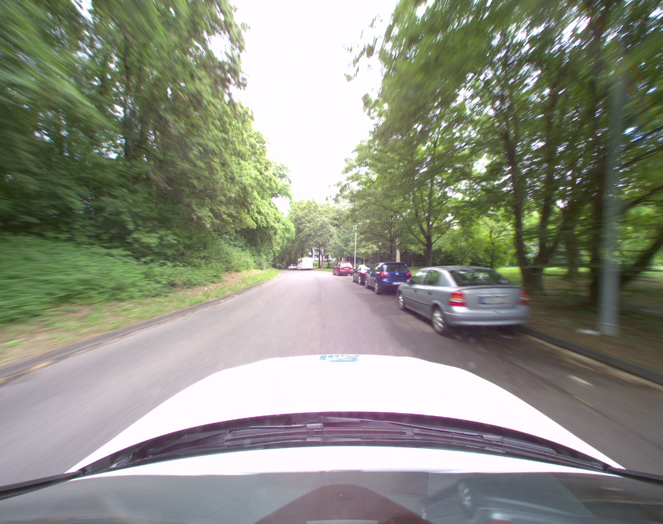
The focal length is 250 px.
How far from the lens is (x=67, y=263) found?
6.88 meters

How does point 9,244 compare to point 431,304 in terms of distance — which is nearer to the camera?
point 431,304

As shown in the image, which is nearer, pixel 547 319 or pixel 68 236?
pixel 547 319

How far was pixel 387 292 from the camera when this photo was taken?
1225 centimetres

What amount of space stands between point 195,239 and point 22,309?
8.68 m

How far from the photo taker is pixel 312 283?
18003 mm

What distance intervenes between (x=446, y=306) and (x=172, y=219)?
38.1 ft

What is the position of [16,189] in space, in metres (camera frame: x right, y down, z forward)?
(-9.33, -2.04, 7.24)

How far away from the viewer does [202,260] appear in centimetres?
1310

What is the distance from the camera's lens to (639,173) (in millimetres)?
7335

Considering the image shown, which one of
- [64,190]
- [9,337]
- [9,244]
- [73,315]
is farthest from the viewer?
[64,190]

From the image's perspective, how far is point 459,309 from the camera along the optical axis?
15.6ft

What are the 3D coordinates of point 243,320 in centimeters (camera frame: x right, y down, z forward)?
(-249, 159, 670)

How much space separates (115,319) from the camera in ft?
18.5

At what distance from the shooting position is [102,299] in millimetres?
6403

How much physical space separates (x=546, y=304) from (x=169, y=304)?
11.1 metres

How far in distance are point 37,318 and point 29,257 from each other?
238 centimetres

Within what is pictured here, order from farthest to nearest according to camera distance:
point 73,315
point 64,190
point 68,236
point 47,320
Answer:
point 68,236 > point 64,190 > point 73,315 > point 47,320

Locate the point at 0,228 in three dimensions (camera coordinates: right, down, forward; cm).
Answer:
(-923, -86, 682)

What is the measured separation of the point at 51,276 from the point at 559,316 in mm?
11952

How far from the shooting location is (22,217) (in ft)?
26.1

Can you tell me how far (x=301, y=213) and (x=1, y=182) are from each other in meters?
46.4

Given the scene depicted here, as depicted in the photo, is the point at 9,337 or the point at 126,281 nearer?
the point at 9,337
